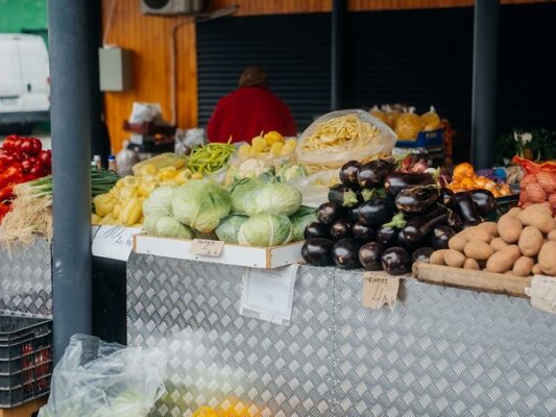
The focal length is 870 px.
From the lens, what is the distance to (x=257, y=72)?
28.5ft

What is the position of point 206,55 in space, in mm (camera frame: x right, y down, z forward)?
(-1112, -2361, 13475)

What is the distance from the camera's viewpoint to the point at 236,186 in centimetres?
465

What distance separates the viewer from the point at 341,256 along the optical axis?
398 centimetres

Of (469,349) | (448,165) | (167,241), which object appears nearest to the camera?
(469,349)

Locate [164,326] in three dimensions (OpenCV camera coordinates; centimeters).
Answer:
(-60, 62, 458)

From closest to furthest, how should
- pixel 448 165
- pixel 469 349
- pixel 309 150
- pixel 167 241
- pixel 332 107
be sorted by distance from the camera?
1. pixel 469 349
2. pixel 167 241
3. pixel 309 150
4. pixel 448 165
5. pixel 332 107

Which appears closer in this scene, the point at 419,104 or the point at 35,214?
the point at 35,214

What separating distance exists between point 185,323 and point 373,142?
1.62 metres

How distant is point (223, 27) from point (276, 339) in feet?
31.9

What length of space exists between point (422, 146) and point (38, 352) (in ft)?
17.7

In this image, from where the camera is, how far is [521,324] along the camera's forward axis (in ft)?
11.6

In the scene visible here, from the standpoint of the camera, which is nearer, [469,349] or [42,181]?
[469,349]

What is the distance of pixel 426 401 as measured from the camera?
12.5ft

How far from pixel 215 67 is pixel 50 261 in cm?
891

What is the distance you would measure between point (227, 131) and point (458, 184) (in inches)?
164

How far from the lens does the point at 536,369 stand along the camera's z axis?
3524 mm

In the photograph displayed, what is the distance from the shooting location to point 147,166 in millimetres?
5524

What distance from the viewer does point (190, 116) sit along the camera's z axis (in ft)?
45.2

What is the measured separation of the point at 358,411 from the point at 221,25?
1011 cm

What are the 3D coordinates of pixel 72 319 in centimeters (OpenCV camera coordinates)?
(-109, 59, 463)

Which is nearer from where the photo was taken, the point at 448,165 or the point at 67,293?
the point at 67,293

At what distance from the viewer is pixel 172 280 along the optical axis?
4.53 metres
